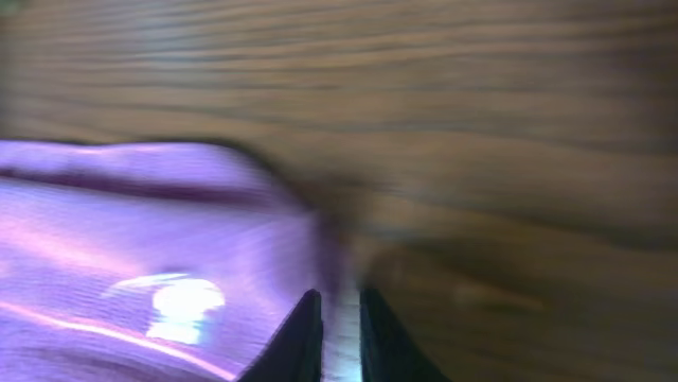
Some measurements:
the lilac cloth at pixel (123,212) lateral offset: Left by 9.7 cm.
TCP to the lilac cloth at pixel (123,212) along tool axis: 6.5 cm.
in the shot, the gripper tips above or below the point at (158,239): Below.
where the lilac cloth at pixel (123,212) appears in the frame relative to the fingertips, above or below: Above.
